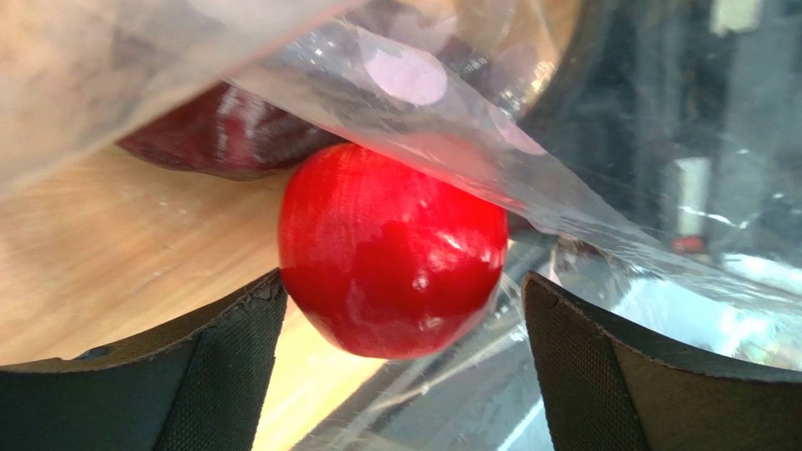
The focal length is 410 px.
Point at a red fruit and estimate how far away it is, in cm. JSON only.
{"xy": [393, 240], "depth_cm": 11.7}
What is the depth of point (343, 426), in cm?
22.7
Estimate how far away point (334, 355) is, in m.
0.21
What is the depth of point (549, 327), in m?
0.12
